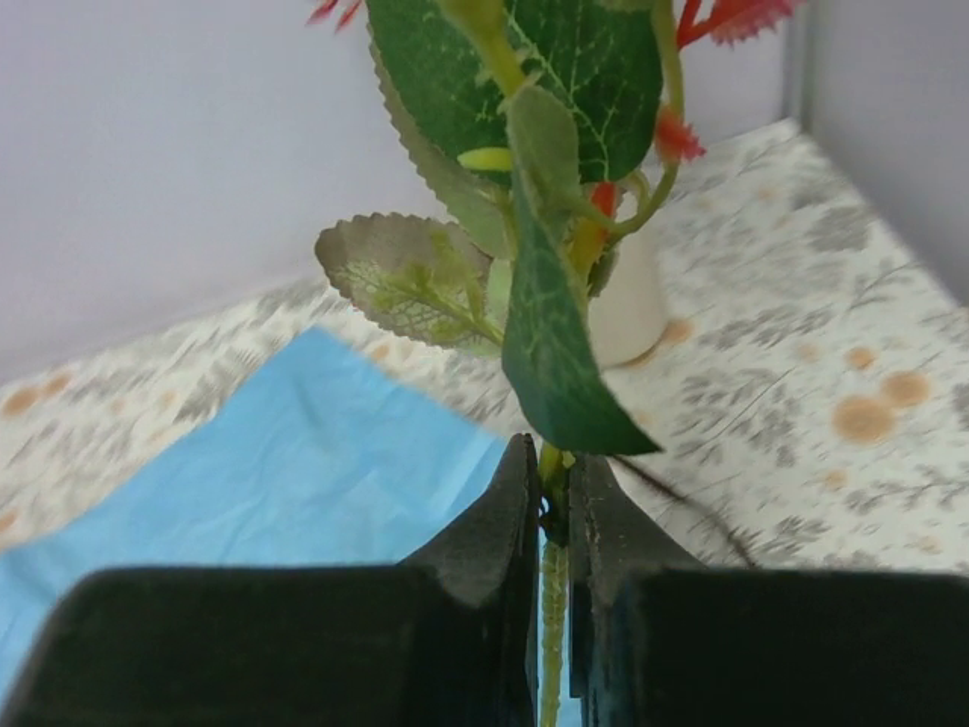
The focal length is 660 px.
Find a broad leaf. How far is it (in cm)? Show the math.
Location: (403, 264)
Endpoints: (321, 263), (483, 291)
Span in pixels = √((483 − 321)² + (291 − 263)²) = 164 px
Real span ≈ 3.3 cm
Distance from the camera = focal length × real span ÷ span in pixels = 660 × 3.3 ÷ 164 = 13.3 cm
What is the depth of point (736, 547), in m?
0.420
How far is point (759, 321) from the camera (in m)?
0.528
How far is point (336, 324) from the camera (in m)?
0.642
